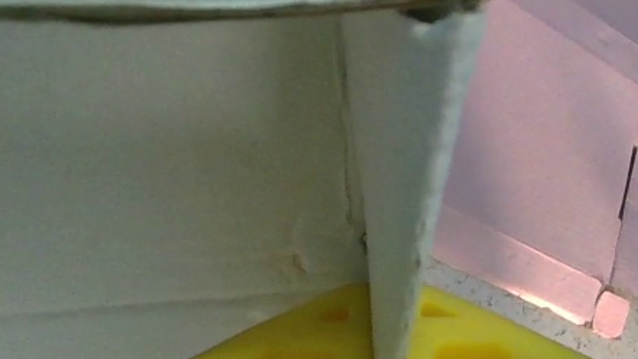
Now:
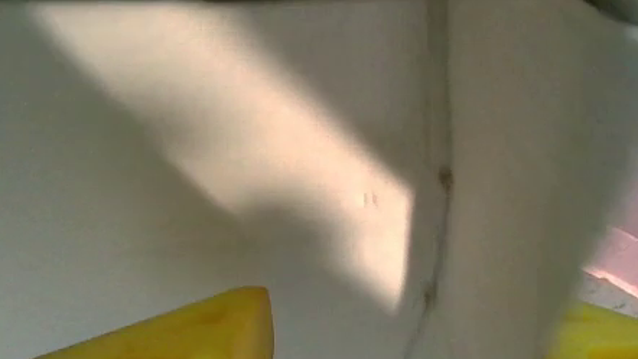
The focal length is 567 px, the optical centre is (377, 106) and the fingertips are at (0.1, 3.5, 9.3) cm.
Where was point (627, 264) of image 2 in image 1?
[566, 293]
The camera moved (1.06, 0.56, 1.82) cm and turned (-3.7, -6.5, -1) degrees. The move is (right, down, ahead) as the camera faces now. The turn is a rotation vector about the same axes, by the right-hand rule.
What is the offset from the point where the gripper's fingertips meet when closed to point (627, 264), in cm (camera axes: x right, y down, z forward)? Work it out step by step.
Same point in image 1: (566, 293)
Lens distortion: small
Corrected for the turn = (566, 293) rotated by (3.7, 6.5, 1) degrees = (633, 264)
Disparity in x = 633 - 627 = 6 px, too small to triangulate
Depth ≈ 28.9 cm
Right of the camera = (x - centre x) × depth / focal length = (627 - 377) × 28.9 / 567 = 12.7 cm
Down from the camera = (y - centre y) × depth / focal length = (264 - 106) × 28.9 / 567 = 8.1 cm
Offset = (right, down, depth) - fingertips = (12.7, 8.1, 28.9) - (0.1, 3.5, 9.3) = (12.6, 4.6, 19.6) cm
Would the fingertips close on that exact spot? no
